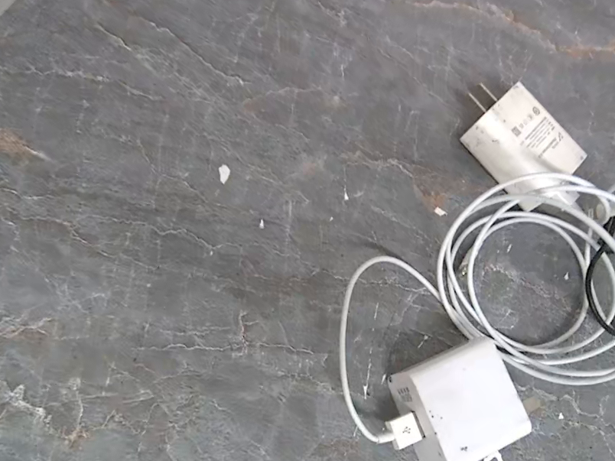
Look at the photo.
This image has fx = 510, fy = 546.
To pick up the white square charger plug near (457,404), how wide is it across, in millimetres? 53 millimetres
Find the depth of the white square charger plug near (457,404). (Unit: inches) 9.8 inches
